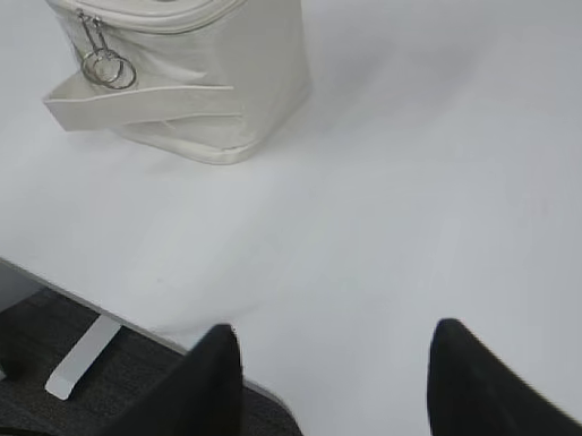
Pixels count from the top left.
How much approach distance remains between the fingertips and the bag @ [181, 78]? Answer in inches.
12.5 inches

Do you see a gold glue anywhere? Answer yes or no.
no

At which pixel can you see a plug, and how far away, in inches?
no plug in view

